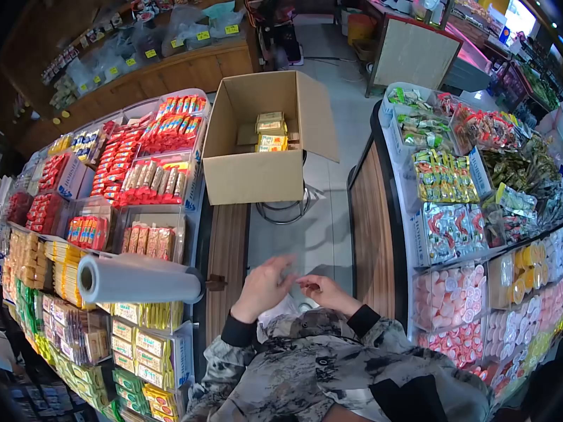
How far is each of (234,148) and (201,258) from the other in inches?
19.60

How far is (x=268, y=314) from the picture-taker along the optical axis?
638mm

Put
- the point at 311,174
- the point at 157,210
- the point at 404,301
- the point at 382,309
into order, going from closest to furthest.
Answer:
the point at 404,301, the point at 157,210, the point at 382,309, the point at 311,174

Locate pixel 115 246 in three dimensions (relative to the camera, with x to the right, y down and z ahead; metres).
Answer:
(-0.624, 0.136, 0.631)

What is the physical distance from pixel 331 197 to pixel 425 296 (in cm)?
104.3

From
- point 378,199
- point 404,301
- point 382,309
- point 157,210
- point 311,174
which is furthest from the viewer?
point 311,174

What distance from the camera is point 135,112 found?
36.13 inches

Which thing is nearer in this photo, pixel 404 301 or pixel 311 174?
pixel 404 301

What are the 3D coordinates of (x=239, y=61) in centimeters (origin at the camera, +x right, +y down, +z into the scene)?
(-34.5, -122.3, 145.1)

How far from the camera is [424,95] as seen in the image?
2.508 ft

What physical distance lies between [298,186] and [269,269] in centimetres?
32.3

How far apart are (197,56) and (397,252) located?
194.3 centimetres

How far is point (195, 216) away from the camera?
76.6cm

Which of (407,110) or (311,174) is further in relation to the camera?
(311,174)

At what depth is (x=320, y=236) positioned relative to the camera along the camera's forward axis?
140.0cm

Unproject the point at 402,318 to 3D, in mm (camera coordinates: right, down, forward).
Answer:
(415, 372, 597)

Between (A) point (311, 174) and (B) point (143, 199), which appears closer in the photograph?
(B) point (143, 199)

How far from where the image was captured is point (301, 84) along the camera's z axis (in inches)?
26.24

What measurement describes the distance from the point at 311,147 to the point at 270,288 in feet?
1.366

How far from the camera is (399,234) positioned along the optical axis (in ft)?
2.252

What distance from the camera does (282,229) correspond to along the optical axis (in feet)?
4.764

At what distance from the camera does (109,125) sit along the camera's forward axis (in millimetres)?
835

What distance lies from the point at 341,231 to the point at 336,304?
103.3cm
